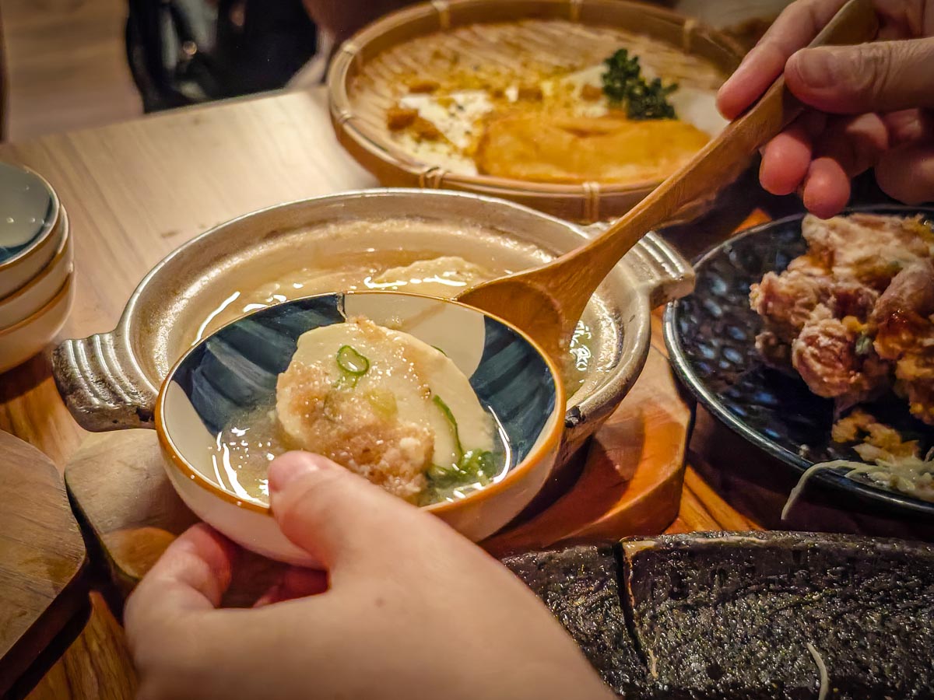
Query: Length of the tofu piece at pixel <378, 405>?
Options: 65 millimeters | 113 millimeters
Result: 65 millimeters
